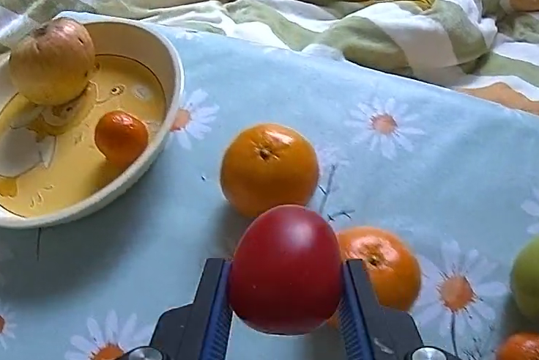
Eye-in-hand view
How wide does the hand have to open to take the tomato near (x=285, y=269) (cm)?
2.8 centimeters
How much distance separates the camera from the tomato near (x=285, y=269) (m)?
0.105 meters
